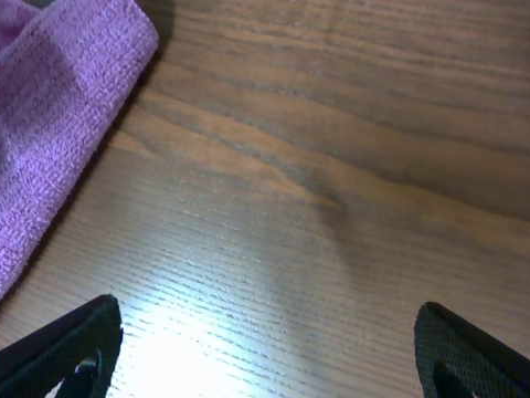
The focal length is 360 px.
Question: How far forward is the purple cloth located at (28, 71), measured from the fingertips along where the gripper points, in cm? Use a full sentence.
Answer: The purple cloth located at (28, 71) lies ahead of the gripper tips, along the gripper axis, by 13.2 centimetres.

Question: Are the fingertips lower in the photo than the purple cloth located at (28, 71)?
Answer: Yes.

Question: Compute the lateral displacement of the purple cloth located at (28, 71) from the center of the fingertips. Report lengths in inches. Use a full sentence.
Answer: Laterally, the purple cloth located at (28, 71) lies away from the gripper tips by 5.2 inches left.

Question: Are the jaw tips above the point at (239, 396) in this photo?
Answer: Yes.

